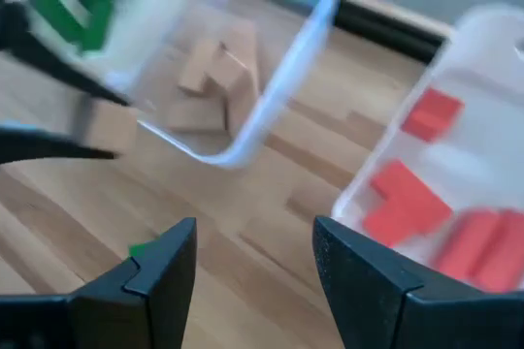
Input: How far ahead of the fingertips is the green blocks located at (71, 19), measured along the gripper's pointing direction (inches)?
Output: 12.4
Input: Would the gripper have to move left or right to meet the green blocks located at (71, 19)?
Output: left
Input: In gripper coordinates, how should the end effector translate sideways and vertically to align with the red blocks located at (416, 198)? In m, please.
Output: right 0.141; down 0.050
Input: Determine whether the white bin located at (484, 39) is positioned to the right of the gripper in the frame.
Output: yes
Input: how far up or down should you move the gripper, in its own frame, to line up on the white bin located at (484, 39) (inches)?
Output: up 2.7
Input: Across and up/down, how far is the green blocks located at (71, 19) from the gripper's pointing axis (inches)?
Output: left 7.7; up 3.9
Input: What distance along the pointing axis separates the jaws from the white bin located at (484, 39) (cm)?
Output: 15.5
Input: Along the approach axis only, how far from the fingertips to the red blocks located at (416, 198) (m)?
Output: 0.134
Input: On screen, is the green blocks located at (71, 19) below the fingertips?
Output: no
